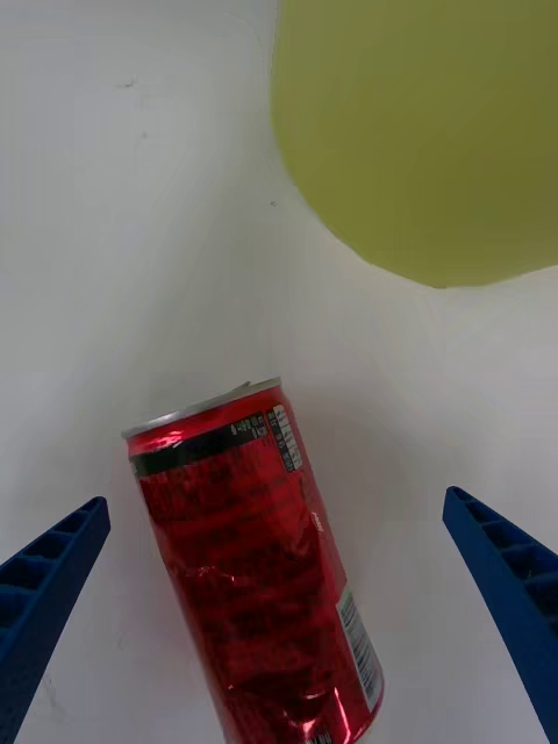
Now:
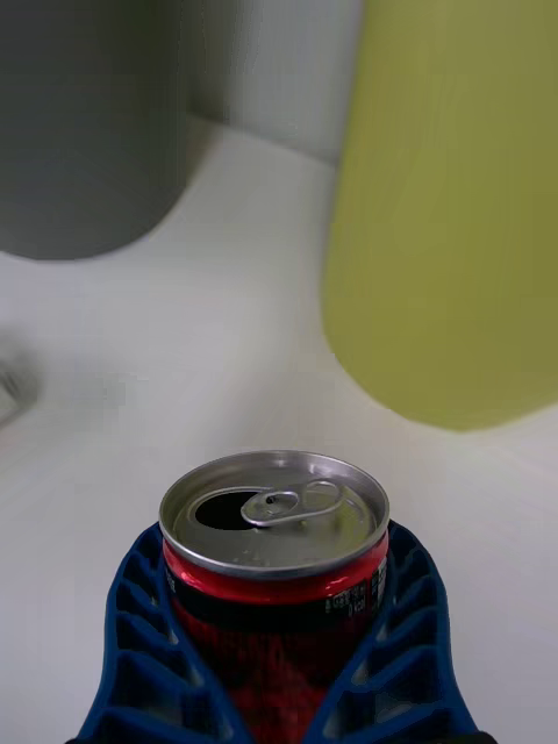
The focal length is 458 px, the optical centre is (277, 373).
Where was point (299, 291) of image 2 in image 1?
[239, 55]
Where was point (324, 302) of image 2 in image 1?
[274, 73]
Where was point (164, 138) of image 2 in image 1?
out of view
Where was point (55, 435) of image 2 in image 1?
out of view
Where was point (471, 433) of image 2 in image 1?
[447, 291]
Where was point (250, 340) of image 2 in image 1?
[158, 122]
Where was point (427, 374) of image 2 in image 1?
[411, 190]
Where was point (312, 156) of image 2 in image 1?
out of view
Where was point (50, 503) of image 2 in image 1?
out of view
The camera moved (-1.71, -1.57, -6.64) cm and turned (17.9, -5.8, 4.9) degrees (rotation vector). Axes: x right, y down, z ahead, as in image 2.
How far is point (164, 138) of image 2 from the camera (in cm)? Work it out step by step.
Same point in image 1: out of view, so can't triangulate
Estimated depth ≈ 25.2 cm
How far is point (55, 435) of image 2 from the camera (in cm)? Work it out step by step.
Same point in image 1: out of view, so can't triangulate
Estimated depth ≈ 23.6 cm
